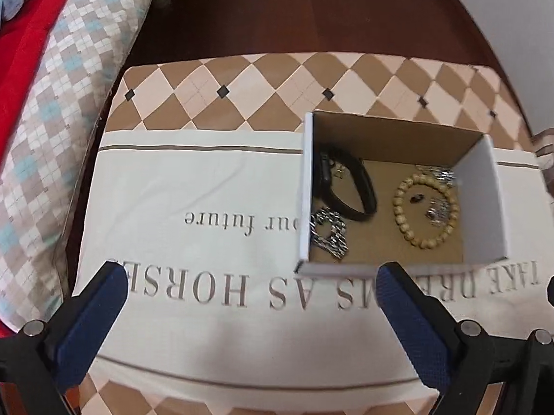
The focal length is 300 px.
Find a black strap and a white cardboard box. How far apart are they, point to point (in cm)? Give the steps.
Black strap: at (325, 155), depth ≈ 26.1 cm
White cardboard box: at (391, 146), depth ≈ 26.6 cm
Offset in the image plane ≈ 6.9 cm
Depth offset = 26.6 - 26.1 = 0.5 cm
Straight-line distance = √(offset in the image plane² + depth offset²) = √(6.9² + 0.5²) = 6.9 cm
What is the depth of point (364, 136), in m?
0.257
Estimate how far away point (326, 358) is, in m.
0.220
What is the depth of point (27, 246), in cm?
27.8
